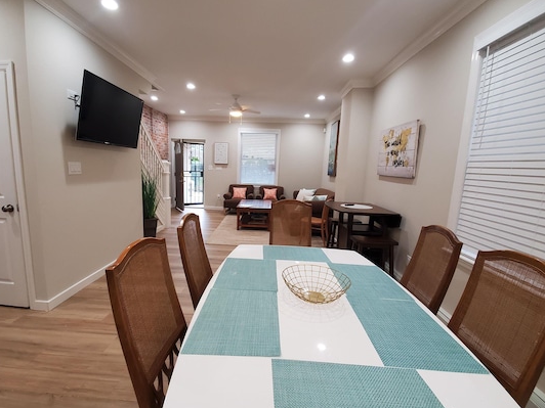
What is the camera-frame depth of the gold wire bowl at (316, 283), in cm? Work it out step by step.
Edge pixels: (284, 282), (351, 282)
Real size parallel to the image plane ≈ 34.5 cm
Apparent size = 351 - 284 = 67 px
Focal length ≈ 240 px
Distance from the camera = focal length · real size / apparent size = 240 · 34.5 / 67 = 123.6 cm
